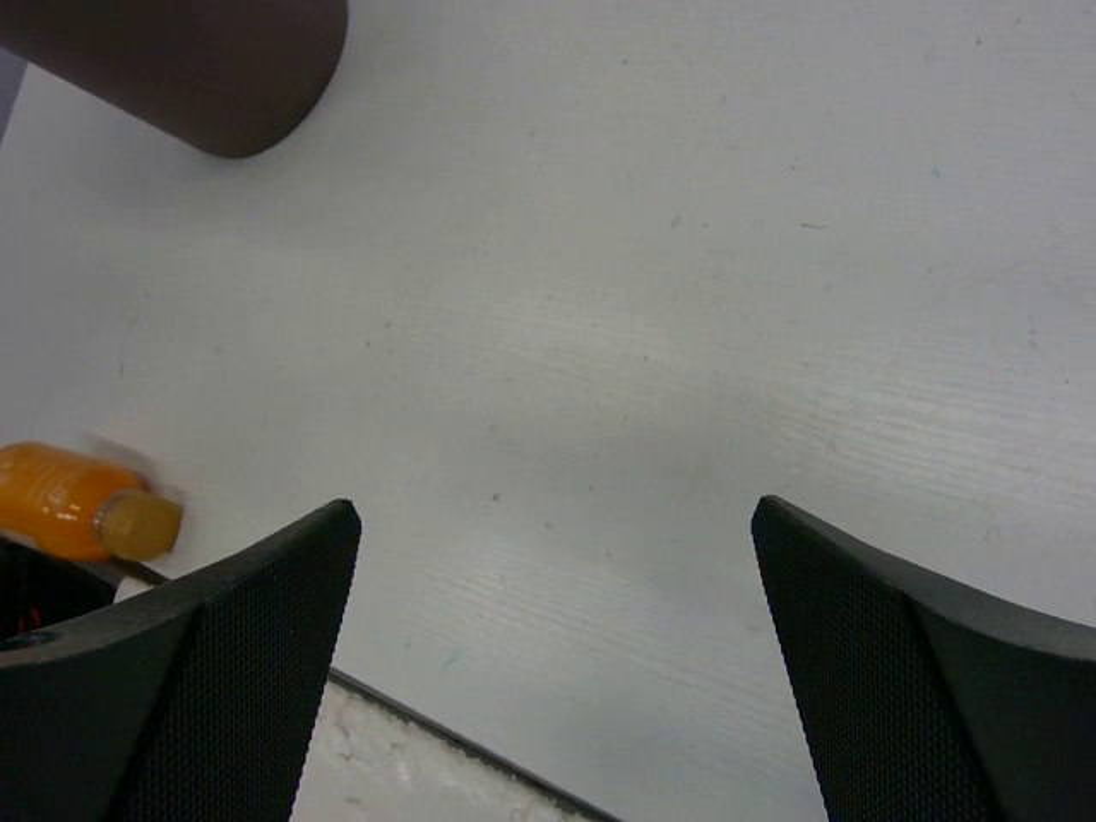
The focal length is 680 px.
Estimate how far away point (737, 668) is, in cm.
27.8
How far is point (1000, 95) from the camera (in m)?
0.275
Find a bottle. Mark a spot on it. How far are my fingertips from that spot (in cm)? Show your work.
Where the fingertips would meet: at (555, 502), depth: about 14.9 cm
Bottle: at (81, 506), depth: about 39.2 cm
Forward = object depth - fingertip depth = 39.2 - 14.9 = 24.3 cm
Right of the fingertips: about -28.2 cm
Down from the fingertips: about 3.2 cm
Straight-line distance = sqrt(forward^2 + right^2 + down^2) = sqrt(24.3^2 + (-28.2)^2 + 3.2^2) = 37.4 cm
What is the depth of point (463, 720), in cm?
32.3
